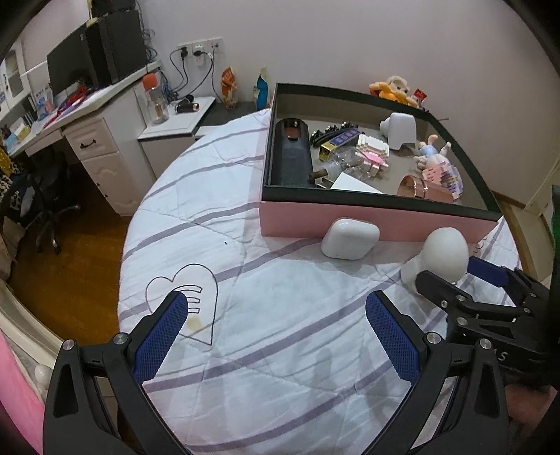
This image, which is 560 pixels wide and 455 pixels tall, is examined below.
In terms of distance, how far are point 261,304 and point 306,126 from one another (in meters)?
0.235

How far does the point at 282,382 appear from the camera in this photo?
0.123 meters

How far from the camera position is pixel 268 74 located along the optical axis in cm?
89.1

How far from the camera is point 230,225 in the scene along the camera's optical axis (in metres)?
0.194

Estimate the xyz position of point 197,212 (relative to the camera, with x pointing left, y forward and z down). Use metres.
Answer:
(0.075, 0.200, -0.017)

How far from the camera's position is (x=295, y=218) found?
0.554 feet

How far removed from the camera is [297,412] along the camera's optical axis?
0.109 meters

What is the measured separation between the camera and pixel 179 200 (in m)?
0.209

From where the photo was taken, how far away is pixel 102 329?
0.710 metres

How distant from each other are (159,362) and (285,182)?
0.183 metres

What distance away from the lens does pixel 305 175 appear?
0.702 ft

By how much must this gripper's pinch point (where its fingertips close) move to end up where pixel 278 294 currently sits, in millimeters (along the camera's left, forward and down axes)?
(-3, 30, 14)

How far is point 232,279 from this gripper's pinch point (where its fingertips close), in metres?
0.048

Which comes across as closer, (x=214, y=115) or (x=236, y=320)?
(x=236, y=320)

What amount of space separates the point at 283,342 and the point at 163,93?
129.8cm

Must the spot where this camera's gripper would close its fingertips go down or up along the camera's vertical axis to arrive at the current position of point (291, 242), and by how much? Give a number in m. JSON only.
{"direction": "up", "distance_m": 0.025}

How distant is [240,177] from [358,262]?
5.93 inches

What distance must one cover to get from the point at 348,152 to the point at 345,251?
11.2 centimetres

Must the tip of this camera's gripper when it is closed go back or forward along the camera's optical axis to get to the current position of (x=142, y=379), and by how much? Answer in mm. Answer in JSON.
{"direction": "back", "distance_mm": 75}

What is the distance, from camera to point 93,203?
1139mm

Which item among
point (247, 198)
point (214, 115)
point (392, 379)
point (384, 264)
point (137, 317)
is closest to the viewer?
point (392, 379)

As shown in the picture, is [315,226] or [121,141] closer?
[315,226]

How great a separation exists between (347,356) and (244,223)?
0.467 feet

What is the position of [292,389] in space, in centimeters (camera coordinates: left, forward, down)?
(-1.2, 11.9, 11.0)

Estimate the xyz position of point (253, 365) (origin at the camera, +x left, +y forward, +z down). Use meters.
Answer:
(0.015, 0.129, 0.095)

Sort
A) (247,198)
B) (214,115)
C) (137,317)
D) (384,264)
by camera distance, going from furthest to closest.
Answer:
(214,115) → (247,198) → (384,264) → (137,317)

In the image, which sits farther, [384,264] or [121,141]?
[121,141]
